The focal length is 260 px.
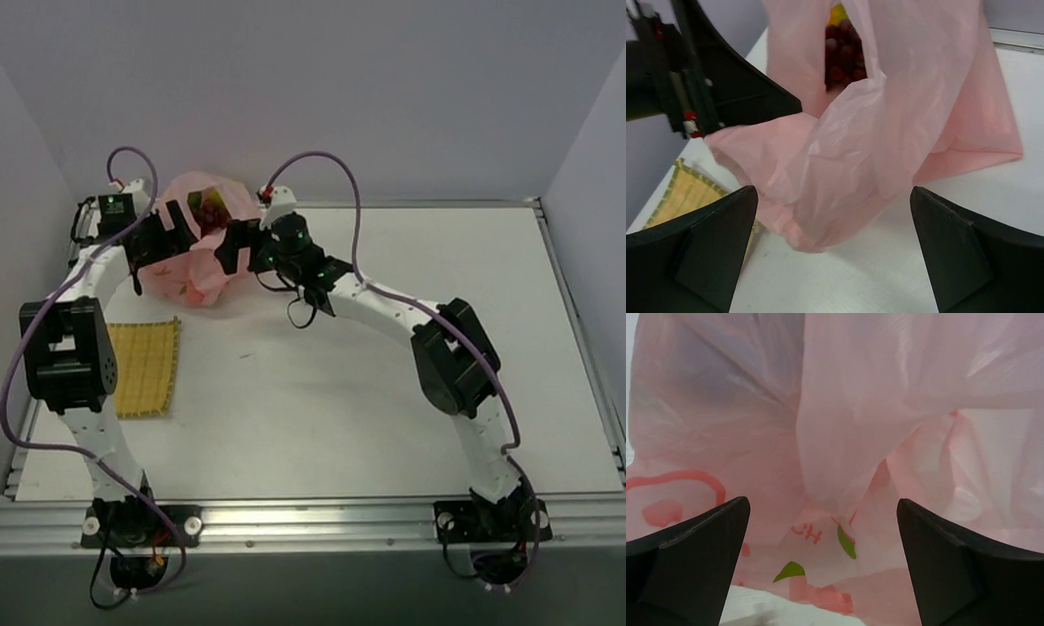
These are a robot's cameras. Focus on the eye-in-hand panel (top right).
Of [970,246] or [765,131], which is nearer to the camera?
[970,246]

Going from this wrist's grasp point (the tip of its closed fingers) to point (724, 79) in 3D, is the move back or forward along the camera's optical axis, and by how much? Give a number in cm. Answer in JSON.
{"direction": "forward", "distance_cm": 2.9}

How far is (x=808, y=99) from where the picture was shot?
0.24m

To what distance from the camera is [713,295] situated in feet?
0.31

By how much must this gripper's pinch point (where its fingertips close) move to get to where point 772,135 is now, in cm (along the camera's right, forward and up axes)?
(-3.9, 1.4, 3.4)

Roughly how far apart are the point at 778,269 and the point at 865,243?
113 mm

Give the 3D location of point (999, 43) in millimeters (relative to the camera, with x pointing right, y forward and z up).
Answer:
(203, 310, 136)

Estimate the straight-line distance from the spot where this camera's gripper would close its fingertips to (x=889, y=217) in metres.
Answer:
0.16

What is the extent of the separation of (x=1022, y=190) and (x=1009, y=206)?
0.069 feet

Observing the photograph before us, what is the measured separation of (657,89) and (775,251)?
0.757 feet

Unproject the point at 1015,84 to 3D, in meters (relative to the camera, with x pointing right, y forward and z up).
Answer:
(0.205, 0.287, 0.080)

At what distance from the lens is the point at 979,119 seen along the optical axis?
28.3cm

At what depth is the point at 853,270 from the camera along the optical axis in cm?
28.1

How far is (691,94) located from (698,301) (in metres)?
0.12

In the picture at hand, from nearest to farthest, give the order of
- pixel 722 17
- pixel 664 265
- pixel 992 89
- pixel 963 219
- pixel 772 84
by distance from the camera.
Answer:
pixel 664 265, pixel 963 219, pixel 772 84, pixel 992 89, pixel 722 17

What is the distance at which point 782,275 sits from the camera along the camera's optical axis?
12.17 inches

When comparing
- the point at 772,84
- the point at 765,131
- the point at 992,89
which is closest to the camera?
the point at 765,131

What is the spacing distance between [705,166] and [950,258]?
16.57 inches

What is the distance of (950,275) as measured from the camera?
0.315ft

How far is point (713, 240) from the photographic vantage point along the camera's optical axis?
0.10 metres

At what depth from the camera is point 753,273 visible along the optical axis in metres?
0.33

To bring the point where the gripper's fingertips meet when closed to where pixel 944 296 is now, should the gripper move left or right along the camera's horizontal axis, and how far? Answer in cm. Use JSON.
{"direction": "right", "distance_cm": 4.5}

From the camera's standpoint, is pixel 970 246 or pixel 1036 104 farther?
pixel 1036 104

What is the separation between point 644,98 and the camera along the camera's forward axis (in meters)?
0.18

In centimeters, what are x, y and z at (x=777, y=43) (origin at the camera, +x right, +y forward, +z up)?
(-4.7, 21.7, 9.4)

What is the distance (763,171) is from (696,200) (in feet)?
0.99

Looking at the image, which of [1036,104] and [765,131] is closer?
[765,131]
